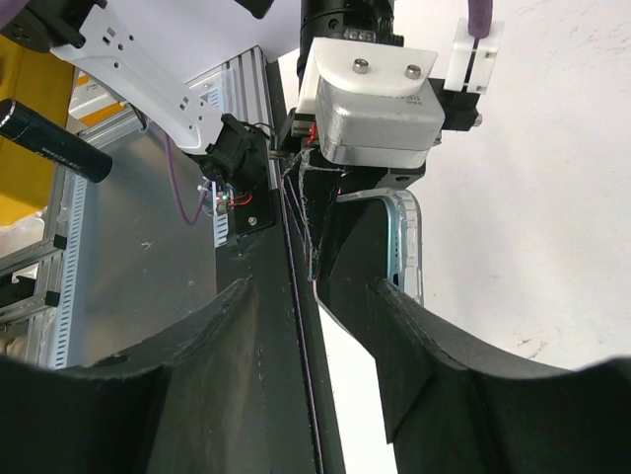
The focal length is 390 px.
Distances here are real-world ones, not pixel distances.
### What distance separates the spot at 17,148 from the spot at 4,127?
1786 mm

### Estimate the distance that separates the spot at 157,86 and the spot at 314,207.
332 mm

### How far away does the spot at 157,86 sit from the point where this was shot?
449 mm

